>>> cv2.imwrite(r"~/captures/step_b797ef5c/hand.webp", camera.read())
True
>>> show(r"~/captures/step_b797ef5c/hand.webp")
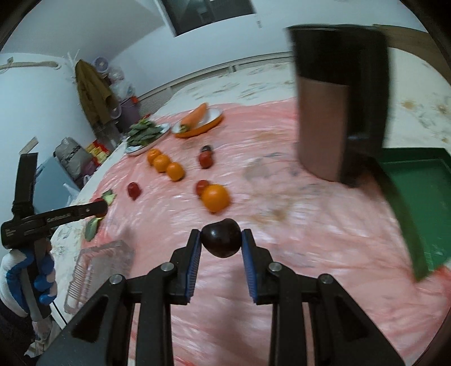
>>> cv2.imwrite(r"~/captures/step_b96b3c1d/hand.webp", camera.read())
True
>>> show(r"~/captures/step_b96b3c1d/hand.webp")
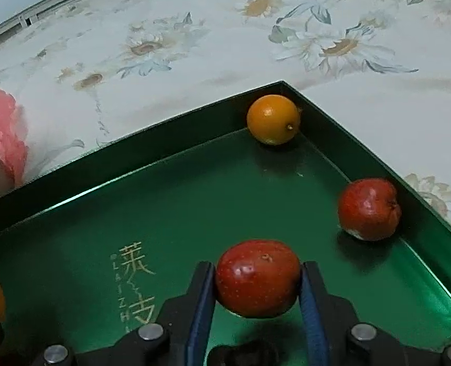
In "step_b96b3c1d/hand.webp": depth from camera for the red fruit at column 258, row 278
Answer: 10.4 centimeters
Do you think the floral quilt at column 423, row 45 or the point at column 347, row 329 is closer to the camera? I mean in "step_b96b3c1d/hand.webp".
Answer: the point at column 347, row 329
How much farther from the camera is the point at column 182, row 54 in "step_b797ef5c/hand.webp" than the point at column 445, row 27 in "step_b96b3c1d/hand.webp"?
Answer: 121.0 centimeters
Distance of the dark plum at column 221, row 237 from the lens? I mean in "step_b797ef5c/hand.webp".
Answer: 11.2 centimeters
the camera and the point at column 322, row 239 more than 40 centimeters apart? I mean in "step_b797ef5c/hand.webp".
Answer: no
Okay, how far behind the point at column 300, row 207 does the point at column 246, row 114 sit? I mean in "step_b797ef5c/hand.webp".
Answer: 25.3 centimeters
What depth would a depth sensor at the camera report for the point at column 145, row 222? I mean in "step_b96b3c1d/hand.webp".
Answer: 20.8 centimeters
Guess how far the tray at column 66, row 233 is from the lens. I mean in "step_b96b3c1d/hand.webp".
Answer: 21.5 centimeters
